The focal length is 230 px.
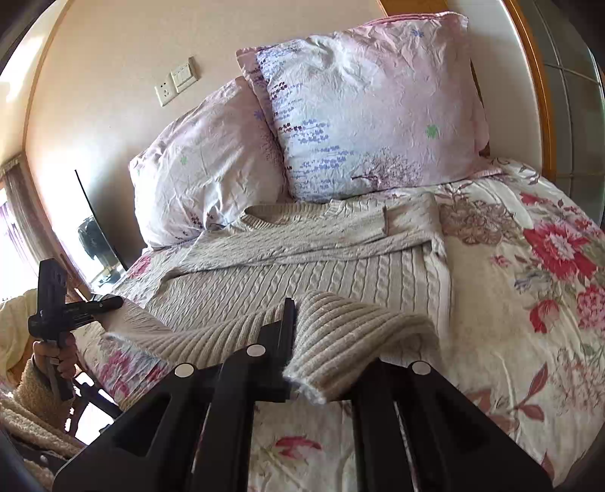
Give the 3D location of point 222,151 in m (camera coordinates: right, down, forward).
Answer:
(-0.168, -0.197, 0.444)

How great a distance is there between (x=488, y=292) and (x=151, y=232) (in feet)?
2.511

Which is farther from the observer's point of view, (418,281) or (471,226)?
(471,226)

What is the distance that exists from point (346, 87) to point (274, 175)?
0.763ft

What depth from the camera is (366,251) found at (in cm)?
28.2

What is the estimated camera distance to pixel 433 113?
0.295 m

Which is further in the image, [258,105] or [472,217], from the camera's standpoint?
[258,105]

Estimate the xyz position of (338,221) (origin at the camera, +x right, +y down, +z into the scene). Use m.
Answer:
(0.055, -0.036, 0.351)

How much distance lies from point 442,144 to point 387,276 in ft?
0.875

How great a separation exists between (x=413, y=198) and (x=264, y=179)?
293mm

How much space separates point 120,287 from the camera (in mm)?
527

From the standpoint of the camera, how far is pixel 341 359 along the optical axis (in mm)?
70

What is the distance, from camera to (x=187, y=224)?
548 mm

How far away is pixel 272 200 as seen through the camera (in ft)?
1.591

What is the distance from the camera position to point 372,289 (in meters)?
0.234

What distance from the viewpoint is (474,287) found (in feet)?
0.590

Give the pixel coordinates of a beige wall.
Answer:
(125, 45)

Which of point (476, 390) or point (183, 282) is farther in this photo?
point (183, 282)
